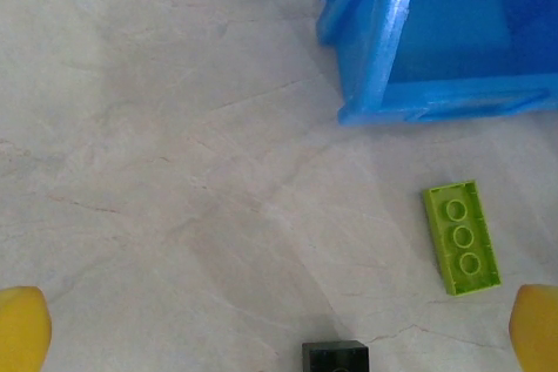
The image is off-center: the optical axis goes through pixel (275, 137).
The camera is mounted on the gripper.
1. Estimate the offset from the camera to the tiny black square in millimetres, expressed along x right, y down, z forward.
[31, 118, 237]
